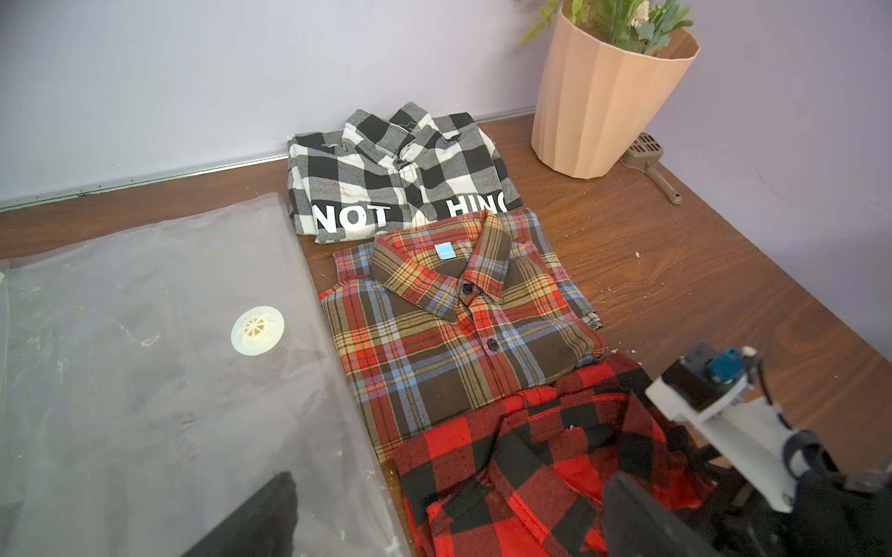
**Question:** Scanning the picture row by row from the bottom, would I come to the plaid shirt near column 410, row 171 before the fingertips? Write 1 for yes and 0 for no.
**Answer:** 0

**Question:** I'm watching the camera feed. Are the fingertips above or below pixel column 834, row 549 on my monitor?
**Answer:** Above

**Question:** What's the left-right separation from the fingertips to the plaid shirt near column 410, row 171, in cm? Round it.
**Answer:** Left by 5 cm

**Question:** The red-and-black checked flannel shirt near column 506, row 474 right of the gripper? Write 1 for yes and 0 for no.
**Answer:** 1

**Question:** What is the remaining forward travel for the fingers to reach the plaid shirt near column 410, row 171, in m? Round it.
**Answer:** Around 0.42 m

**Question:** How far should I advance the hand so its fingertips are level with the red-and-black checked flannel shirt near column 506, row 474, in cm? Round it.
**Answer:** Around 10 cm

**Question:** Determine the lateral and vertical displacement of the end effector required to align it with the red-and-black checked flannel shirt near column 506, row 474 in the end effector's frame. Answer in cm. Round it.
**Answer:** Right by 5 cm and down by 15 cm

